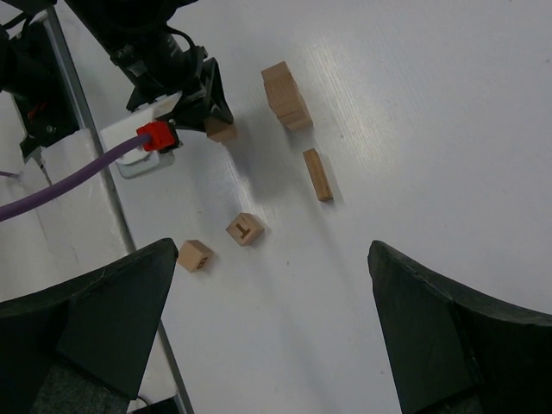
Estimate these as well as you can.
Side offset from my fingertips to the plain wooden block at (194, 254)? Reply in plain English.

For the plain wooden block at (194, 254): 0.106 m to the left.

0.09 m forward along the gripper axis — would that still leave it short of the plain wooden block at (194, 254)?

yes

